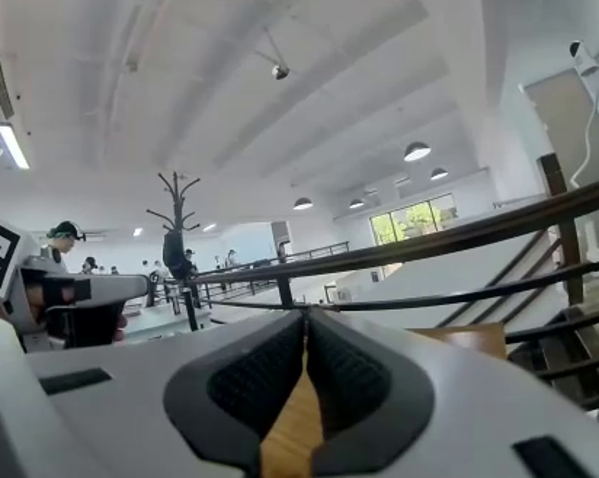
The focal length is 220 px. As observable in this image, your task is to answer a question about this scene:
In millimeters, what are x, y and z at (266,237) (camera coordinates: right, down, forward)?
(-926, -32, 6211)

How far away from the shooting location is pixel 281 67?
1869mm

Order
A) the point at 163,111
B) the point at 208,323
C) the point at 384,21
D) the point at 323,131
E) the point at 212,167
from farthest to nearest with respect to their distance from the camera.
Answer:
the point at 212,167, the point at 323,131, the point at 163,111, the point at 384,21, the point at 208,323

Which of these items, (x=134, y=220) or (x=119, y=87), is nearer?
(x=119, y=87)

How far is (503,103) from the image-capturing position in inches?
71.97

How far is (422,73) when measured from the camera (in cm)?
297.4

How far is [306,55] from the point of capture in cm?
254.9

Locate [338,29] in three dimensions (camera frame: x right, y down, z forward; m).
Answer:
(0.495, -2.785, 2.122)

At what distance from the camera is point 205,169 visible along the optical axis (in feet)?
17.87

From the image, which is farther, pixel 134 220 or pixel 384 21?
pixel 134 220

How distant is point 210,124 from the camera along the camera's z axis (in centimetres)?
371.4

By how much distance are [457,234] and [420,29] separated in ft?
11.65

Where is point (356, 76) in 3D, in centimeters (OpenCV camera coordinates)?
(97.2, -275.6, 303.8)

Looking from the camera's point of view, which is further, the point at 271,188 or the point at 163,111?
the point at 271,188

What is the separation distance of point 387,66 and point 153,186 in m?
5.81

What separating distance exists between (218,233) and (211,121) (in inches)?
121.20

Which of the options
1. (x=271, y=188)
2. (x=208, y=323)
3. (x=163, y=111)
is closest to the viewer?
(x=208, y=323)

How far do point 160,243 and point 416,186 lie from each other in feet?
24.87

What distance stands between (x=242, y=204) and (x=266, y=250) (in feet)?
4.81

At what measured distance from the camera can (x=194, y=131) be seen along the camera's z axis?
3.81 m

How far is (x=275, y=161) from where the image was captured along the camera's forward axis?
5.69 metres

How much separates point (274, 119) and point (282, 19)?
211.3 cm

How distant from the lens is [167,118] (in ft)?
10.56
